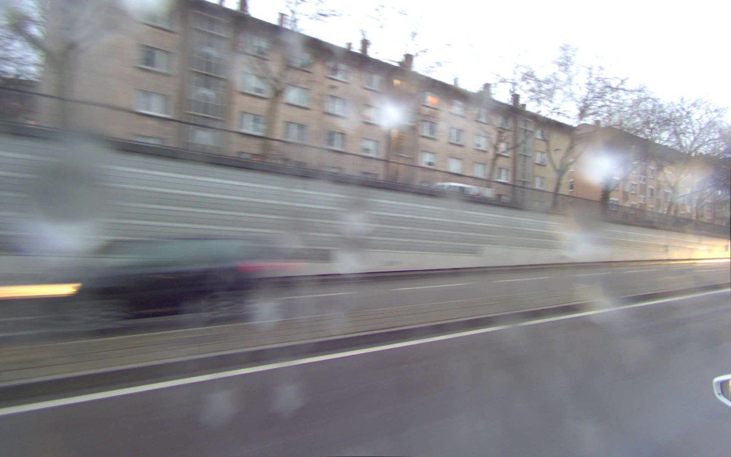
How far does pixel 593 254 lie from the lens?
24.0 metres

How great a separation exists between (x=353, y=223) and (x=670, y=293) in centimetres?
1018

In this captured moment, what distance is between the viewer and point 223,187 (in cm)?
1267

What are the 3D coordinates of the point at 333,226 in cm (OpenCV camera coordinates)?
(-138, -18, 1474)

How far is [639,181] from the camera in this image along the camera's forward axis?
55005 millimetres

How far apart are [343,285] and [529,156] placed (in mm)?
34499

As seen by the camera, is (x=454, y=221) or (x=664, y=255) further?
(x=664, y=255)

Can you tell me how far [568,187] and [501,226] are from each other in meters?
40.9

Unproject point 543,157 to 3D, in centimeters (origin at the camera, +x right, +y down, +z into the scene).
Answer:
(2030, -826, 4355)

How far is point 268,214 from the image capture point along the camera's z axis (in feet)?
44.1

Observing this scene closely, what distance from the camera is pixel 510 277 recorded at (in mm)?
20000

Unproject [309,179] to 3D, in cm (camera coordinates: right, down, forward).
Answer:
(-223, -188, 1424)

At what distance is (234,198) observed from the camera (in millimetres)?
12877

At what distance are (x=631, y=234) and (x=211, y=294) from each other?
29.4m

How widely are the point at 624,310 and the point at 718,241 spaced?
38163 millimetres

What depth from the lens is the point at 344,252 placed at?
49.1ft

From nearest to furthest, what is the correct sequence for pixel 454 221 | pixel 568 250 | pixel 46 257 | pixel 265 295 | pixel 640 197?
1. pixel 265 295
2. pixel 46 257
3. pixel 454 221
4. pixel 568 250
5. pixel 640 197

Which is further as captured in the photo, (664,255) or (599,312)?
(664,255)

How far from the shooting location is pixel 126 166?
37.1 ft

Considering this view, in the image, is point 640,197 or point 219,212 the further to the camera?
point 640,197

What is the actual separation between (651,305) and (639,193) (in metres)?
58.4

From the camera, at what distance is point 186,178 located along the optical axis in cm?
1209

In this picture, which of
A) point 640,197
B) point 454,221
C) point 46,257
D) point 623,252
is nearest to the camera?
point 46,257
